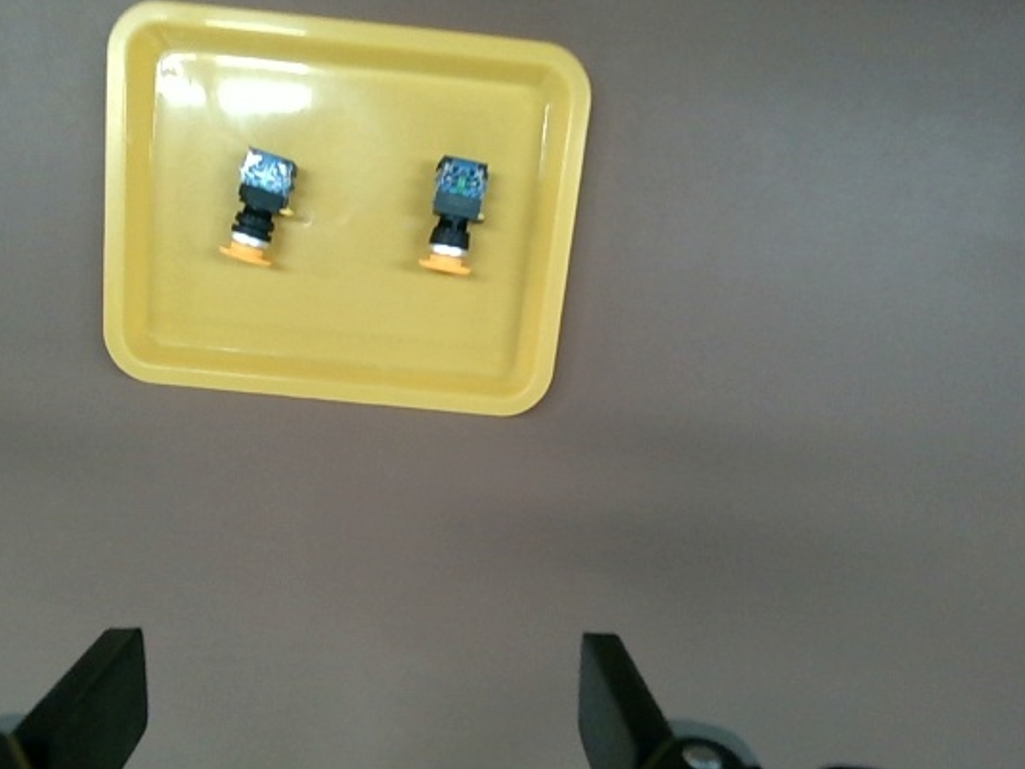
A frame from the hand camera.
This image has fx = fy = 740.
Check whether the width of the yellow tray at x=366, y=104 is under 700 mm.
Yes

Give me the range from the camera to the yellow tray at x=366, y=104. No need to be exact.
Approx. 21 in

